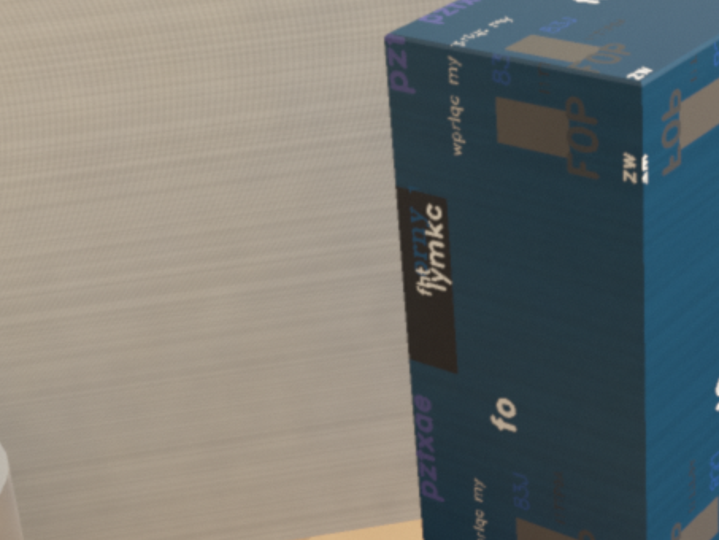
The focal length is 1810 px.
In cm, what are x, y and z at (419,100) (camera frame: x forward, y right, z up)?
(40.8, 1.4, 3.8)

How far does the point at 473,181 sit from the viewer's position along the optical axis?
16.04 inches

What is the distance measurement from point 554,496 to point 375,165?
152 millimetres

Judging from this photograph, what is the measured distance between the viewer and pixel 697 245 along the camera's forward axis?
40.3cm

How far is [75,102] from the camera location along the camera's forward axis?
52.6cm

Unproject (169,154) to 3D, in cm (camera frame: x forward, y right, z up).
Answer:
(53.8, -5.6, 3.4)

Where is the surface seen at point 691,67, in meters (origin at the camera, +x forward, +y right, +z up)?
(0.382, 0.070, 0.043)

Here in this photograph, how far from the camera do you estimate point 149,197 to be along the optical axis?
0.54 m

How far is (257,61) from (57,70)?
0.06 m

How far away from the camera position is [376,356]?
57.7 centimetres

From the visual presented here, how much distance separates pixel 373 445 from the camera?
59.1 centimetres

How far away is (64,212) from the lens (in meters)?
0.54

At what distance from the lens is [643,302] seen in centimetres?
39.0

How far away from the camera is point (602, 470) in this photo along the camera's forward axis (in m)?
0.42
